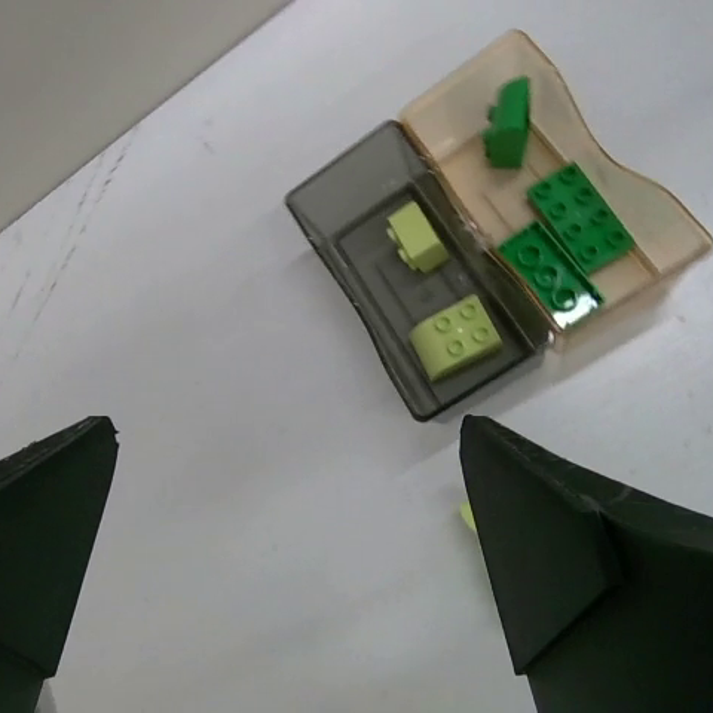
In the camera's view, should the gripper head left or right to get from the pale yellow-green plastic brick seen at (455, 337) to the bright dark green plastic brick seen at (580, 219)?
right
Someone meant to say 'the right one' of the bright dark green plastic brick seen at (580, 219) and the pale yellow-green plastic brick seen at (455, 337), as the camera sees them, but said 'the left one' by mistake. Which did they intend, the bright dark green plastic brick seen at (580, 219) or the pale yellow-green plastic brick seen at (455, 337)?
the bright dark green plastic brick
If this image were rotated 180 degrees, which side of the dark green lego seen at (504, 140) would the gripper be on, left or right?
right
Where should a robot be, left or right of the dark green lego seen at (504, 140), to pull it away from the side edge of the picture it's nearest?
left
